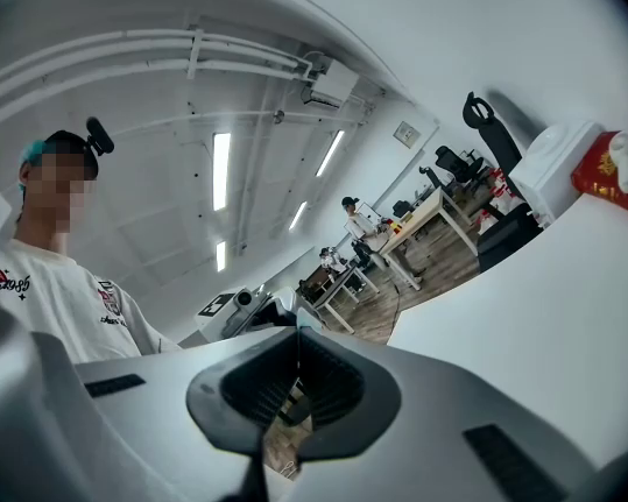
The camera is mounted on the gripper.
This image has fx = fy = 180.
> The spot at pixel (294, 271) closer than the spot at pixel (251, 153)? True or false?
False
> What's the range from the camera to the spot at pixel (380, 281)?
4.10 m
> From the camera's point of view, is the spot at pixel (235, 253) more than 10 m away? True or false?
False
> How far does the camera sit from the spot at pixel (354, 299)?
4.24 m
